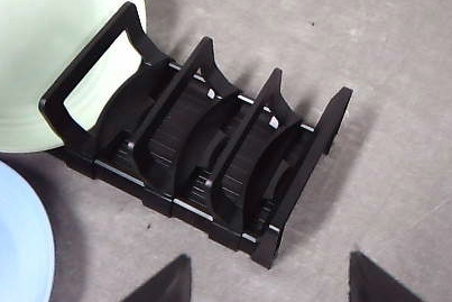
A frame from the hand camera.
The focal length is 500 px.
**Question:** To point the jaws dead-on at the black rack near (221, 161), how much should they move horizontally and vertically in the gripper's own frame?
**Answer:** left: 30 mm; down: 50 mm

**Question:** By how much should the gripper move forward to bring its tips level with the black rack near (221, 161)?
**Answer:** about 188 mm

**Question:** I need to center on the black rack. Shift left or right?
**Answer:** left

